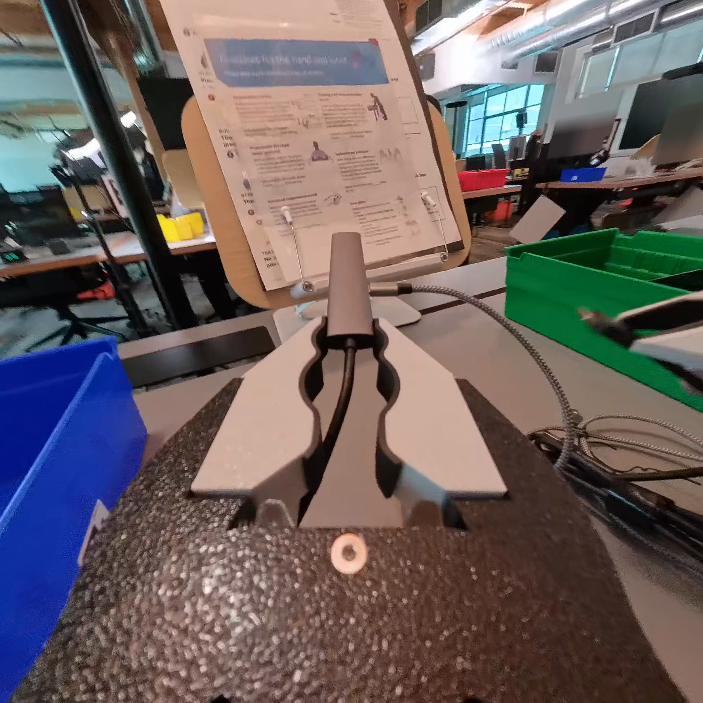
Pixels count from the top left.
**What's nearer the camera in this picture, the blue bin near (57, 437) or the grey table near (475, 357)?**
The blue bin is the nearer one.

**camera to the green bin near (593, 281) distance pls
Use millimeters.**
The depth is 309 millimeters.

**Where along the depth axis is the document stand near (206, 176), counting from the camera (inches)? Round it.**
Roughly 12 inches from the viewpoint.

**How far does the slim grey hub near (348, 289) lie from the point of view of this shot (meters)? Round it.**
Roughly 0.15 meters.

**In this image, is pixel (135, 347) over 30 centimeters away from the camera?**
yes

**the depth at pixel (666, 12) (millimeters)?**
The depth is 4478 millimeters.

